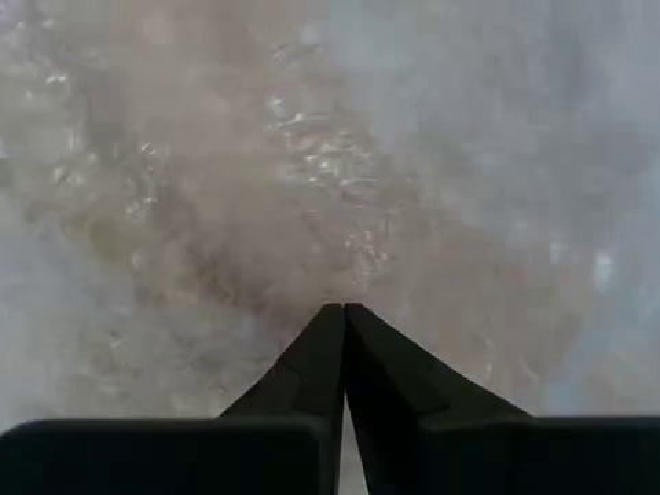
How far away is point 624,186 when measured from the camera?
11.2cm

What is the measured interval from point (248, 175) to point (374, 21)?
0.151ft

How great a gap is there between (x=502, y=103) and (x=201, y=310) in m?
0.085

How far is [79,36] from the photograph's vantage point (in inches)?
3.73

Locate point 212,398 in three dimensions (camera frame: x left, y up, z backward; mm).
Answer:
(27, -34, -100)

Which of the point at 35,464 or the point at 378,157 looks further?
the point at 378,157

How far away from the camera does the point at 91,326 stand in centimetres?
9.7

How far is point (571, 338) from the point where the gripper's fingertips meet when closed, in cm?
5.3

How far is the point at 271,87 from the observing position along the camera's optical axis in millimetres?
100

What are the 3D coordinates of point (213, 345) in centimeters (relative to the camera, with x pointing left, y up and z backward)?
(2.6, -2.2, -10.0)

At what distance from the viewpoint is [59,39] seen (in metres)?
0.094

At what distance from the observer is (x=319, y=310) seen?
0.102 meters

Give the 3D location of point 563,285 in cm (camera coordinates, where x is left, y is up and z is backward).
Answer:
(-5.6, -0.9, -11.0)

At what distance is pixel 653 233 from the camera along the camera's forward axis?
11.3cm

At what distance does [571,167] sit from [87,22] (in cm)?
11.6

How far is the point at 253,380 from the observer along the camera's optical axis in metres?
0.101

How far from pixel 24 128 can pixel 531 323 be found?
4.90 inches

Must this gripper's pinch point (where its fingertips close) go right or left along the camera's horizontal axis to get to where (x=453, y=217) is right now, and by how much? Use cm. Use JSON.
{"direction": "right", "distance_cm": 2.3}

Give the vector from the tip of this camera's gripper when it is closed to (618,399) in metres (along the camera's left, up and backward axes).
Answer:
(-0.066, -0.018, -0.003)

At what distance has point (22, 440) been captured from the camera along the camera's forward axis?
3.2 centimetres

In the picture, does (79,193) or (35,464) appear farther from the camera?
(79,193)

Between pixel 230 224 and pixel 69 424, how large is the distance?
0.228 ft

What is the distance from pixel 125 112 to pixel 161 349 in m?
0.054
